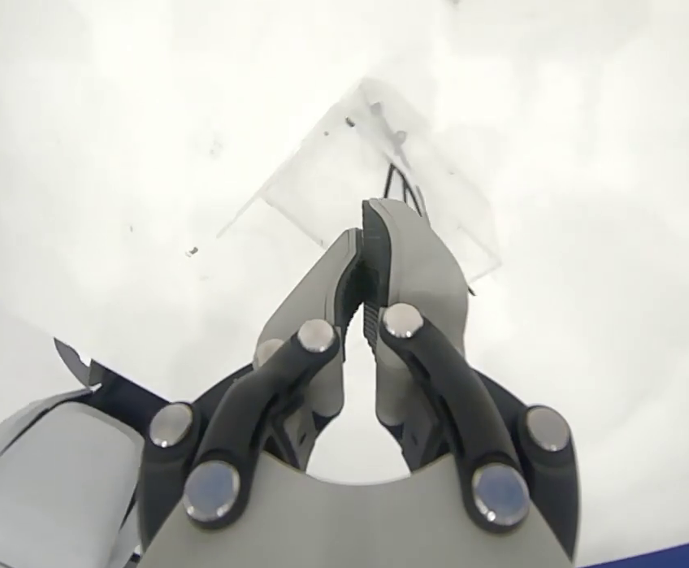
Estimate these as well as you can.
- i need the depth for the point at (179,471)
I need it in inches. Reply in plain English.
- The camera sees the point at (179,471) at a depth of 2.7 in.
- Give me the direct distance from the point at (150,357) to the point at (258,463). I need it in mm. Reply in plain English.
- A string stretched from the point at (150,357) to the point at (258,463) would measure 316 mm.
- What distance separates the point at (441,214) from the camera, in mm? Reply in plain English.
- Along the camera's viewing axis, the point at (441,214) is 187 mm out.
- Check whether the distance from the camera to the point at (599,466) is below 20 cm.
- No.
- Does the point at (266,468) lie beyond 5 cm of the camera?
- Yes.
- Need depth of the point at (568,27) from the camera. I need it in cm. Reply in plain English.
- From where the picture was taken, the point at (568,27) is about 12.4 cm away.
